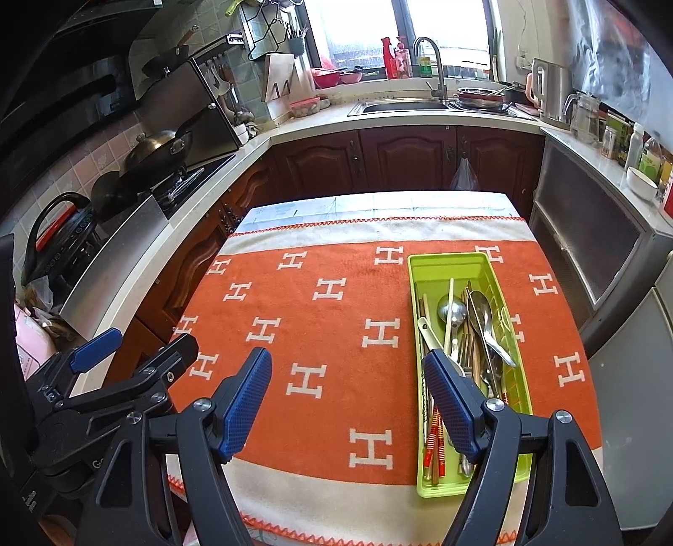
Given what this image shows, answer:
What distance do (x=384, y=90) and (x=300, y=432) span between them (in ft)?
4.936

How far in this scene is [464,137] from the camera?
766 mm

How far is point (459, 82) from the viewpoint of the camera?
3.107ft

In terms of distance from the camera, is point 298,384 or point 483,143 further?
point 483,143

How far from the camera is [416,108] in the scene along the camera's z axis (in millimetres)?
876

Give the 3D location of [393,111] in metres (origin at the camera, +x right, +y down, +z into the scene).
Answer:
(0.176, -0.681, 0.807)

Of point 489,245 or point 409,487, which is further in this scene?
point 489,245

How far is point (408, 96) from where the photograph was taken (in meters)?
1.073

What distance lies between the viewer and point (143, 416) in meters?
0.062

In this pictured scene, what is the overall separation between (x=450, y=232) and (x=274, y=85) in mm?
1025

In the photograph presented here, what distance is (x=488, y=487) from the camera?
43 mm

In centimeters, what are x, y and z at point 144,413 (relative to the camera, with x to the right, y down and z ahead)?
(-7.4, 4.5, 6.3)

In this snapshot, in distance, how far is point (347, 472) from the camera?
8.77 inches

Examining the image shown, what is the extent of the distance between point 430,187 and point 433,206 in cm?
52.5

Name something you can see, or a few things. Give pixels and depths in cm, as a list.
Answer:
- lime-green plastic tray (446, 265): 35.5 cm
- utensils (471, 336): 28.9 cm

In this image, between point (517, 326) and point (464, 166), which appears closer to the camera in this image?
point (517, 326)

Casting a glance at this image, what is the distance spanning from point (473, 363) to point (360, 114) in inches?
37.77

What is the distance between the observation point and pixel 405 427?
24.7 cm
